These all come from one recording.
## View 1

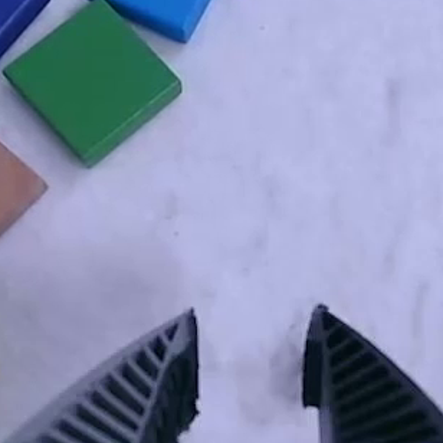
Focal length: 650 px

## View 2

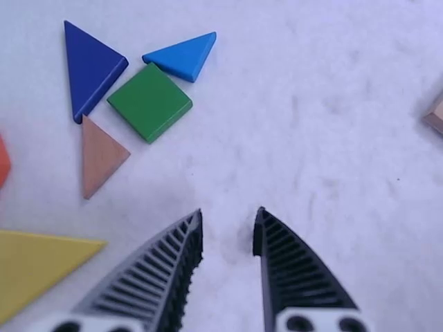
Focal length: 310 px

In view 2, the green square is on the left.
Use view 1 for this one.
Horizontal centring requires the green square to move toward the right.
